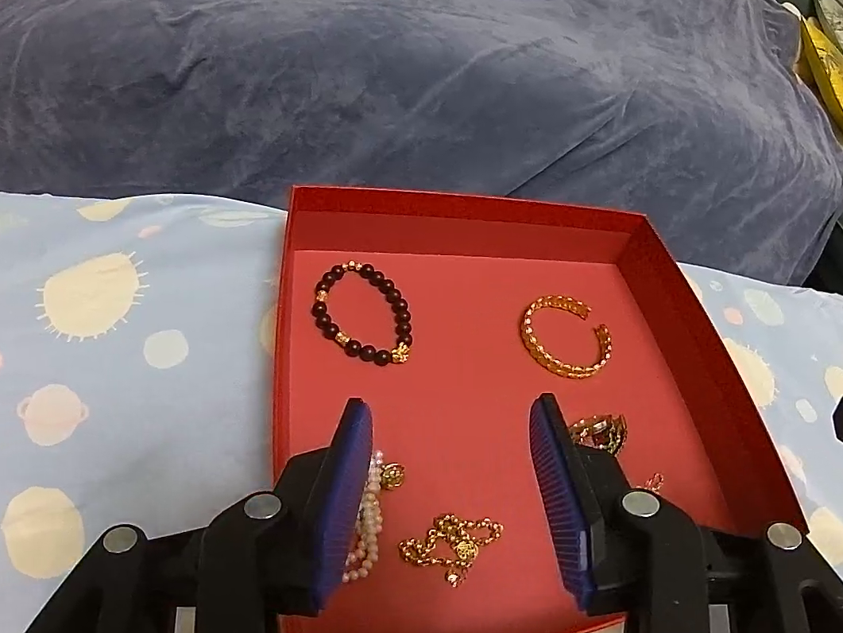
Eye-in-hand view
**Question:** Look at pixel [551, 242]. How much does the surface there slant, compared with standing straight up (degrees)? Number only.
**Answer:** 7

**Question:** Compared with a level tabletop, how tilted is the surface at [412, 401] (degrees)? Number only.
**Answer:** 2

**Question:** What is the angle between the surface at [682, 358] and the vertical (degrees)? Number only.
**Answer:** 0

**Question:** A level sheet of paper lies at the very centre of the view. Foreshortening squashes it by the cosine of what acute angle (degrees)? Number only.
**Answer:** 41

